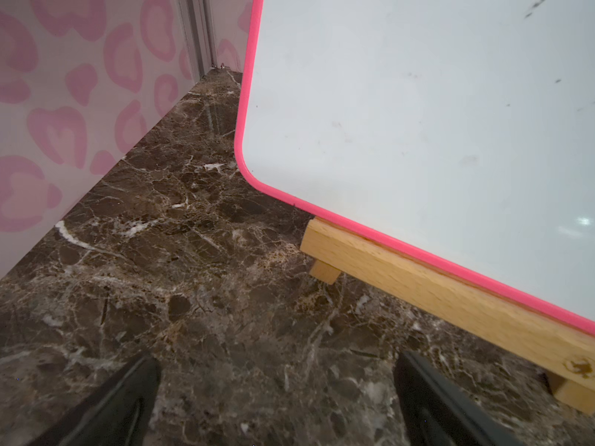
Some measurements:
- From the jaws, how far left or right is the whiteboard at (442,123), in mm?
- right by 77 millimeters
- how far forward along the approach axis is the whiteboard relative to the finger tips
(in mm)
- 61 millimeters
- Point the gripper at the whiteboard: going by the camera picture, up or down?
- up
